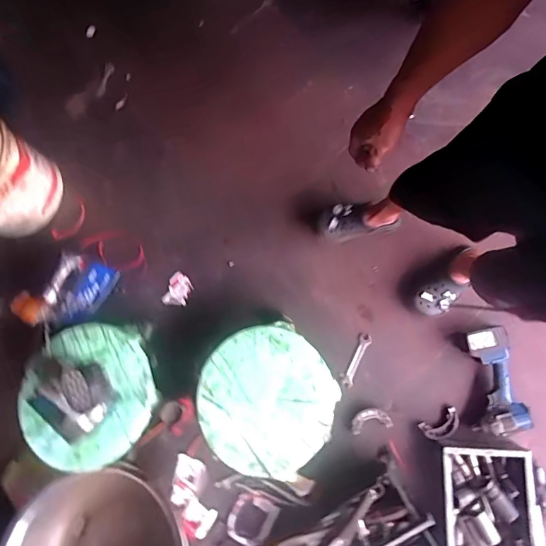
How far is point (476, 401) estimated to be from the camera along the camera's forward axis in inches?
44.82

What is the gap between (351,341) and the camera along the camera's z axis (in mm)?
1203

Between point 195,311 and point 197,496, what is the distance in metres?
0.45

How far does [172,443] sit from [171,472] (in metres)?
0.06

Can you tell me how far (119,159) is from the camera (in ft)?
4.48

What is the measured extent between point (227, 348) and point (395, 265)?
1.711ft

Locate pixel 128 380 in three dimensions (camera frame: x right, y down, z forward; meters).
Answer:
(-0.341, 0.239, 1.100)

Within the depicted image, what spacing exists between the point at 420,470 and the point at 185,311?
723mm

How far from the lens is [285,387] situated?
104.9 cm

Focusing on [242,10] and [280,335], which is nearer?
[280,335]

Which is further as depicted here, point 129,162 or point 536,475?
point 129,162

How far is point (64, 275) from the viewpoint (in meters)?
1.13

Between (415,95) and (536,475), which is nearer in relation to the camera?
(415,95)

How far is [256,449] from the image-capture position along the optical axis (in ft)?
3.42

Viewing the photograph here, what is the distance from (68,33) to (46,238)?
70.1cm

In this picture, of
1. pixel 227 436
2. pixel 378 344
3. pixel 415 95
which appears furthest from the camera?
pixel 378 344

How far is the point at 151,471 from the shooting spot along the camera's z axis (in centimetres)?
117.5

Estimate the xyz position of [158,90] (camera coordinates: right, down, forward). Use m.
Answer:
(-0.394, -0.633, 1.385)

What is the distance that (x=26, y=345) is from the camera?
4.370 ft

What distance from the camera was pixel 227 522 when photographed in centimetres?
118.5

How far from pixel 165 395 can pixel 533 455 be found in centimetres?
93.3

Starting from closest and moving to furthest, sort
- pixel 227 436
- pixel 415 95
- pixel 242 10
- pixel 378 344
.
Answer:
pixel 415 95 → pixel 227 436 → pixel 378 344 → pixel 242 10

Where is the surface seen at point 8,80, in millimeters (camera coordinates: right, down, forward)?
(-844, -616, 1294)
